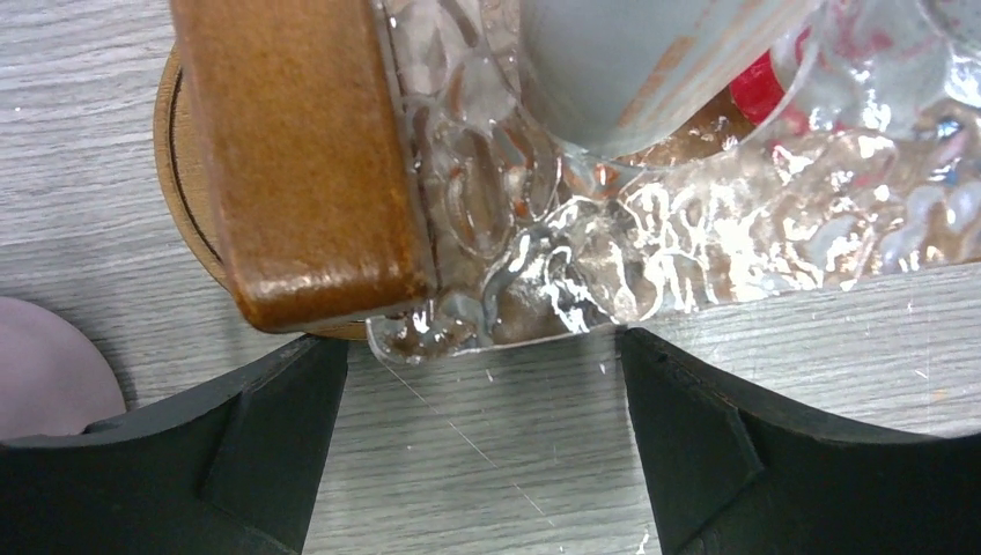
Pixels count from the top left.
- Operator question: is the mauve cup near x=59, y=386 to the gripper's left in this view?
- yes
